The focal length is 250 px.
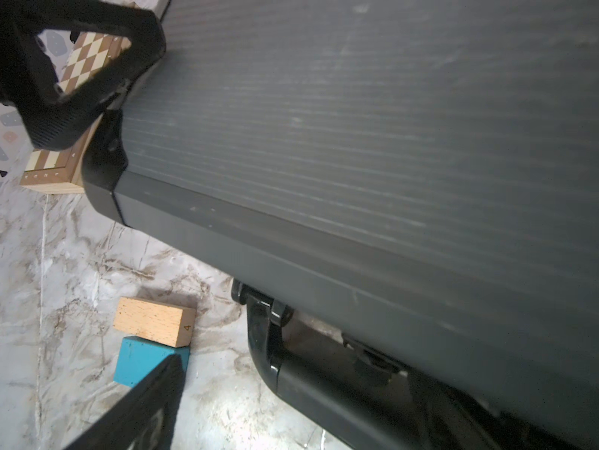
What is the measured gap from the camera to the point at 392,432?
11.5 cm

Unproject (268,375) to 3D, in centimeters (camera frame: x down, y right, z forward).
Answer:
(7.9, -1.8, 14.3)

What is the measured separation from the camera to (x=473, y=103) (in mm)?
62

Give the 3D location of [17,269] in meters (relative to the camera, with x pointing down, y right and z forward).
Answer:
(0.055, -0.375, 0.328)

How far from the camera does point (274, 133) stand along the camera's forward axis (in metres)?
0.084

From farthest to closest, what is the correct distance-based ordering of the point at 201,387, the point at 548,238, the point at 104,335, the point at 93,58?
the point at 93,58 → the point at 104,335 → the point at 201,387 → the point at 548,238

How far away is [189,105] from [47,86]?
7.3cm

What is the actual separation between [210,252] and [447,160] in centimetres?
7.7

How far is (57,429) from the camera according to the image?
226 millimetres

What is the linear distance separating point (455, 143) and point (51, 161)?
0.419 metres

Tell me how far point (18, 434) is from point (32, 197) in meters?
0.285

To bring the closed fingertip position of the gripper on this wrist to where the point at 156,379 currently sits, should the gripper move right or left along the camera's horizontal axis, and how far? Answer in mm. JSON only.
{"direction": "left", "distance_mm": 44}

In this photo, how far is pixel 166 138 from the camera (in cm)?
10.6

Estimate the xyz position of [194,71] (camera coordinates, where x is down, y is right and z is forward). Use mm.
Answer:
(-63, -47, 111)

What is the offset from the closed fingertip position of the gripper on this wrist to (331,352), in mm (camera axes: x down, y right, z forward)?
(22, 20, 58)

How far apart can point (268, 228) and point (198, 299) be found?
0.156 m

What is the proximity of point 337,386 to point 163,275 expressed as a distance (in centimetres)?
17.1

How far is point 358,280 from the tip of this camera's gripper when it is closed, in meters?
0.053

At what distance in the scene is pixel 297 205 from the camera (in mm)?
73

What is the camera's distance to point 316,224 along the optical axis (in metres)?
0.069

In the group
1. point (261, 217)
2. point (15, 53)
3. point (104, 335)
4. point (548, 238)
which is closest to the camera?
point (548, 238)

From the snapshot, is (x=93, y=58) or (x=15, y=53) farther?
(x=93, y=58)

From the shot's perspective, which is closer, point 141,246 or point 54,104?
point 54,104

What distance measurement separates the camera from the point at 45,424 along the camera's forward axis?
0.234 metres

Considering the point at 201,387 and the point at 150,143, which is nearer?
the point at 150,143

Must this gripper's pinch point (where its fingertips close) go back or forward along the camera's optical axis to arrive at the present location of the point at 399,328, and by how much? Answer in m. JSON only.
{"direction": "back", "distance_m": 0.038}

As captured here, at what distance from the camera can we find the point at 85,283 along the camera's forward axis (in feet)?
0.865
